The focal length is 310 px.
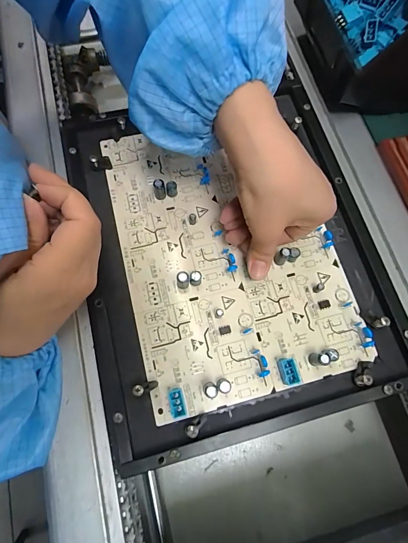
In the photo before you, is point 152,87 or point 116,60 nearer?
point 152,87

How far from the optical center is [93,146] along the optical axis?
1.042 feet

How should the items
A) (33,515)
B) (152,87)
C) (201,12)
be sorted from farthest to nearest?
(33,515) → (152,87) → (201,12)

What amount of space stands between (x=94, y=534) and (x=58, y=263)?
184mm

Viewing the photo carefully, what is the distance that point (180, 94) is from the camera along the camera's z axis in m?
0.187

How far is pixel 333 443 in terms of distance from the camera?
336 millimetres

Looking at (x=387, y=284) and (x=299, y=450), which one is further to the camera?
(x=299, y=450)

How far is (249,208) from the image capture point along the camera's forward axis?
0.217 metres

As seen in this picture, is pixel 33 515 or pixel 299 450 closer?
pixel 299 450

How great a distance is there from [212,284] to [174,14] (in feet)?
0.611

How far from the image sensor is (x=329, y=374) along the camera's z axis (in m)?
0.255

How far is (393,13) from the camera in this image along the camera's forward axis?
30.6cm

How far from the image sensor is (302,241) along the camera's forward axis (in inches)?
11.40

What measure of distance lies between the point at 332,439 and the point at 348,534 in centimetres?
12.3

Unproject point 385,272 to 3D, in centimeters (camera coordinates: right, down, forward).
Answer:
(16.4, 0.1, 28.0)

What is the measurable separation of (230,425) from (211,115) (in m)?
0.222

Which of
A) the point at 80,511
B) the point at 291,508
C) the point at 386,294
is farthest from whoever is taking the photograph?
the point at 291,508

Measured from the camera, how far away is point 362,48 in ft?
1.046

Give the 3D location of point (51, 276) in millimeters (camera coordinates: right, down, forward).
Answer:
(-91, 3, 185)

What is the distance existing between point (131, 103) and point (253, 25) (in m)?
0.084

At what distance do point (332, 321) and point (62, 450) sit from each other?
0.768 ft

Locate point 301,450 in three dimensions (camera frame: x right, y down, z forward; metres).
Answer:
(0.106, 0.194, 0.335)

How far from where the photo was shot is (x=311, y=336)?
264mm
